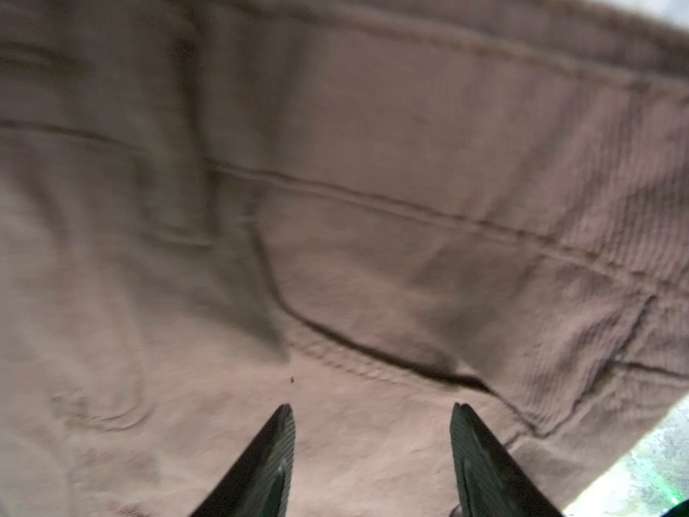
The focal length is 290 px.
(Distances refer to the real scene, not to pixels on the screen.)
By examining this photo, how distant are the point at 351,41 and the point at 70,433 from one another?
0.222 metres

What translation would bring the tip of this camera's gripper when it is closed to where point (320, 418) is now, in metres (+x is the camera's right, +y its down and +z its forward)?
(-0.019, 0.021, 0.044)

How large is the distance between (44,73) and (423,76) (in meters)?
0.095

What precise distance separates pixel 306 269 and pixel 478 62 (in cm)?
7.0

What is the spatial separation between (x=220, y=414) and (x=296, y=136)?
127 mm

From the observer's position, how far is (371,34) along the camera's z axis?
6.1 centimetres

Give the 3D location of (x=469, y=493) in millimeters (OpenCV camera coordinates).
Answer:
(33, 57, 73)

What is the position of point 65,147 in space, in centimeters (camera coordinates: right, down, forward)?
(-7.9, -3.0, 9.1)

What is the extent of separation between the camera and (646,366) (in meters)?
0.089

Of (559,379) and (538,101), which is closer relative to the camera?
(538,101)

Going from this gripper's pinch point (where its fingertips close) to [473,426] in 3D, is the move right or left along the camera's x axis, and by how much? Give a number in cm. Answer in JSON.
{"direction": "right", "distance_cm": 2.6}

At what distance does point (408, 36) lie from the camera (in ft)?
0.197

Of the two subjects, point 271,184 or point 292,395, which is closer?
point 271,184

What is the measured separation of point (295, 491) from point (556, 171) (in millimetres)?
201

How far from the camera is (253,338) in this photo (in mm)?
117

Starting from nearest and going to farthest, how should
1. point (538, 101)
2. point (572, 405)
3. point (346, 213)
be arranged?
point (538, 101), point (346, 213), point (572, 405)

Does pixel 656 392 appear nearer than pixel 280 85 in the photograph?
No

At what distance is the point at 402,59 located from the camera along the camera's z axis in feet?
0.204

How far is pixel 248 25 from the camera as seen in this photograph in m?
0.065

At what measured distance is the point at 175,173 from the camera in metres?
0.088

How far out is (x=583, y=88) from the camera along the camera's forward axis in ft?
0.185

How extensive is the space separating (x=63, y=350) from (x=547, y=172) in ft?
0.627

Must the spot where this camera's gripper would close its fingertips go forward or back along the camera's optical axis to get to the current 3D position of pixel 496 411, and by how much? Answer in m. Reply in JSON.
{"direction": "forward", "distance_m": 0.019}

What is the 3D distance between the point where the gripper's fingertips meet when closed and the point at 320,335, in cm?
3.2

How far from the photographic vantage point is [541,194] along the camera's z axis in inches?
2.70

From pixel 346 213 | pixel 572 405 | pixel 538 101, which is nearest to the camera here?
pixel 538 101

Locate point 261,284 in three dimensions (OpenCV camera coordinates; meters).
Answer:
(-0.028, 0.009, 0.104)
